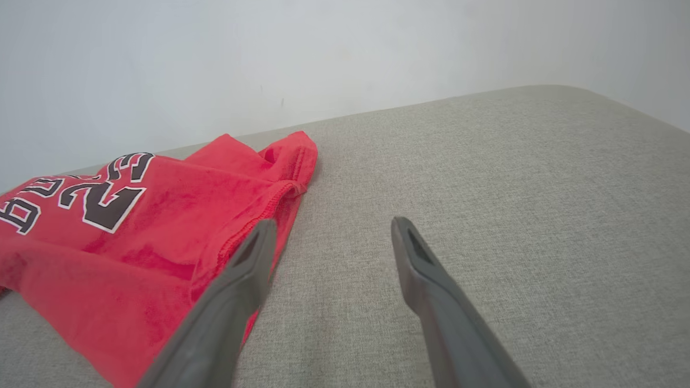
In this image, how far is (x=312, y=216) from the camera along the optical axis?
0.238 meters

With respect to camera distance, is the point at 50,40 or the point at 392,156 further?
the point at 50,40

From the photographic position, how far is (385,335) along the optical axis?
0.153 m

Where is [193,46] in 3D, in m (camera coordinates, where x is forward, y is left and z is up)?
(0.567, 0.288, 0.282)

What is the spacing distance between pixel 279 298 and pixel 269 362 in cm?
3.9

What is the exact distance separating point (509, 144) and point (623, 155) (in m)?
0.093

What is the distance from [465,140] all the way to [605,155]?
0.119 metres

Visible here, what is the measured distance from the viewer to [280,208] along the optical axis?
0.231 meters

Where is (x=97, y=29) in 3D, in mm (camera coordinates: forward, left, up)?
(548, 466, 312)

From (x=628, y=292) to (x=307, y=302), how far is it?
0.600ft

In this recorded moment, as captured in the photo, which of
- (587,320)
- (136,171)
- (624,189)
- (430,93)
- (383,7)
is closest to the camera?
(587,320)

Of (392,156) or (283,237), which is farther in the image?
(392,156)

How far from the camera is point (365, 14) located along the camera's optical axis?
21.25 inches

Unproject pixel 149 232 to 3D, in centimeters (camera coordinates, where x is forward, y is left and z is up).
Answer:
(21.7, 15.0, -2.9)

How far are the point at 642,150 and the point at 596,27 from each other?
443 mm

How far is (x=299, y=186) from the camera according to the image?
248mm

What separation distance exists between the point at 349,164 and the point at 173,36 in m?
0.496

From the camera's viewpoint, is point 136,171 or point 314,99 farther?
point 314,99

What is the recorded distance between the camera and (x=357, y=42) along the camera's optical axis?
56.3 centimetres

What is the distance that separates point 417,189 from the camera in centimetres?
24.6

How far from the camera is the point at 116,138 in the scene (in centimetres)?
66.1

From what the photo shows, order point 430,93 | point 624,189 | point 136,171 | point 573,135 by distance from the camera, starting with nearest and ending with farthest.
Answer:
point 624,189 < point 136,171 < point 573,135 < point 430,93

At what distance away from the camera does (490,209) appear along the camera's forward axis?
0.701 feet
